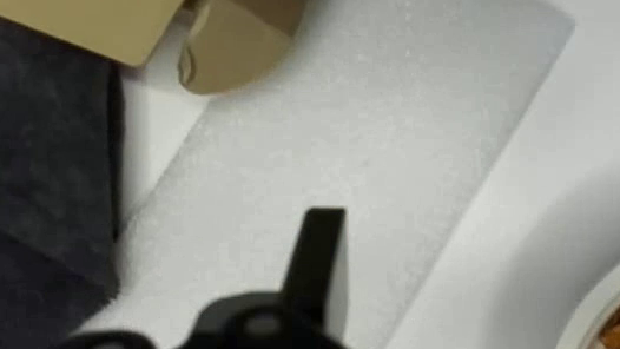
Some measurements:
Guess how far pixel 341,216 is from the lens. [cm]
It's about 15.4 cm away.

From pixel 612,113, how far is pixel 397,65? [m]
Just about 0.097 m.

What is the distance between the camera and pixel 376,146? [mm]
361 mm.

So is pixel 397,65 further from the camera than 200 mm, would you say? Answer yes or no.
Yes.

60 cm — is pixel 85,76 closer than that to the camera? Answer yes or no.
Yes.

